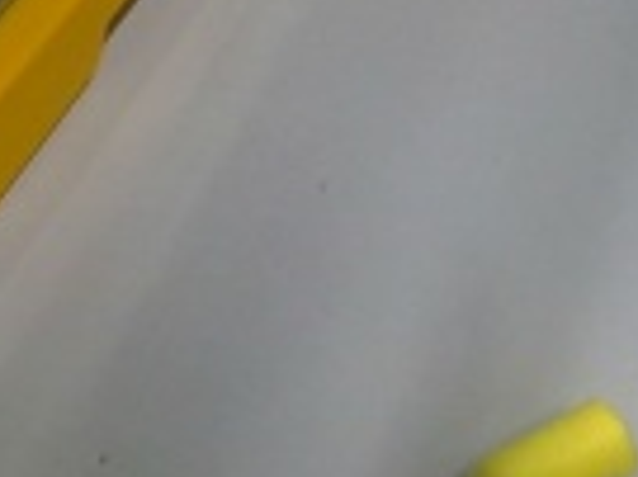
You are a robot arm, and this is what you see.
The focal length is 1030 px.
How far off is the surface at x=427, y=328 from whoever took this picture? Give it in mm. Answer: About 196 millimeters.
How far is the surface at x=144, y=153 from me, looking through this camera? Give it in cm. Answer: About 22 centimeters.
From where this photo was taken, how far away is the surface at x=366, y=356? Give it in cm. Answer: About 19 centimeters.
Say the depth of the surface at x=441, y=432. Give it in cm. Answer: About 18 centimeters.
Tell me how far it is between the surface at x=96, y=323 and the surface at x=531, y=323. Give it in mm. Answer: About 80 millimeters.
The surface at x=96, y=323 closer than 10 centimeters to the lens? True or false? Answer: False.
